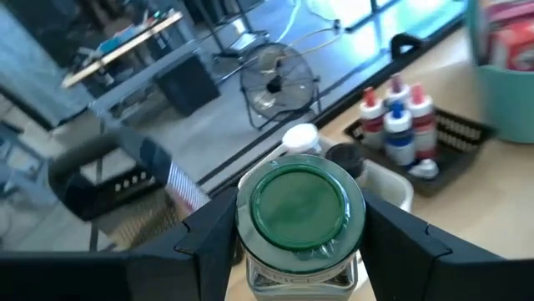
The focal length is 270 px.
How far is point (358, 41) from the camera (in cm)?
246.9
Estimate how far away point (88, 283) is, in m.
0.04
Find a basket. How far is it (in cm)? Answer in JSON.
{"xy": [464, 135], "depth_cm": 35.4}
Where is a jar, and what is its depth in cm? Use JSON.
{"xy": [301, 213], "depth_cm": 8.8}
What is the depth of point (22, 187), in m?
2.57
